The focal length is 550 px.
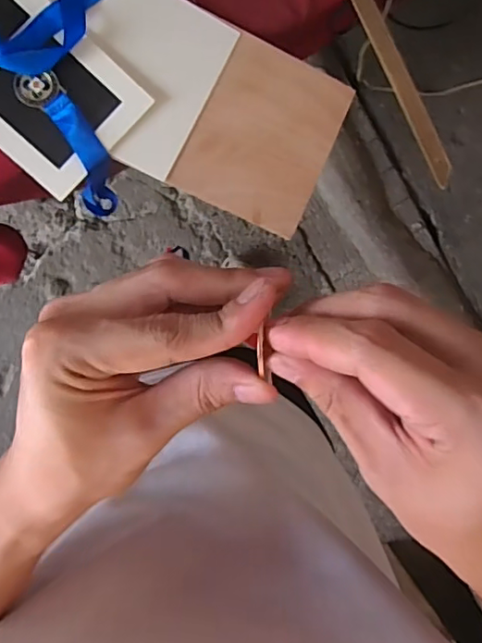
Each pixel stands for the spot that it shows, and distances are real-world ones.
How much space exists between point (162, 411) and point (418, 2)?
842 millimetres

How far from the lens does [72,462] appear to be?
0.23 metres

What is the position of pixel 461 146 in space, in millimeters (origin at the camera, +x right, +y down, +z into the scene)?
(579, -460, 1391)

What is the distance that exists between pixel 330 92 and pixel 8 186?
1.259ft

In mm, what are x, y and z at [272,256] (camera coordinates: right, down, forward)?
(81, -169, 1393)

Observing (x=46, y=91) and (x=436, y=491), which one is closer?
(x=436, y=491)

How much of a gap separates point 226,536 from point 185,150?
16.83 inches

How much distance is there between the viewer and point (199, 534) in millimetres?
328

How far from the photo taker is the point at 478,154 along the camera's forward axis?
1454 millimetres

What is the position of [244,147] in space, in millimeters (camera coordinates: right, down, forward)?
(4, -203, 619)

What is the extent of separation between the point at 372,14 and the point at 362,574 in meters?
0.60

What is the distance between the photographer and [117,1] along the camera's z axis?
22.46 inches

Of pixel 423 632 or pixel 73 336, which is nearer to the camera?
pixel 73 336

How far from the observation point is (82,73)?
0.58m

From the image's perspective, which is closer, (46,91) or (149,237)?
(46,91)

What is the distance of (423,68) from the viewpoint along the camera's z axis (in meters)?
1.34

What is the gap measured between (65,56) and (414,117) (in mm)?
413

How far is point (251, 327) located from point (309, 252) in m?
1.21

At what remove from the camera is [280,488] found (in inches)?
13.87

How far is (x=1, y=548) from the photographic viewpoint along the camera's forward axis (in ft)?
0.82

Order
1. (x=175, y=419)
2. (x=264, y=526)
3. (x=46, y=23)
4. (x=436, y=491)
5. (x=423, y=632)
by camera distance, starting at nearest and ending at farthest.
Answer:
(x=436, y=491) < (x=175, y=419) < (x=423, y=632) < (x=264, y=526) < (x=46, y=23)

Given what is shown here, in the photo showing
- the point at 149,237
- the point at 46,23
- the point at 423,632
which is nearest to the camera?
the point at 423,632

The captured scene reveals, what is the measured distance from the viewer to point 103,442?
225 mm
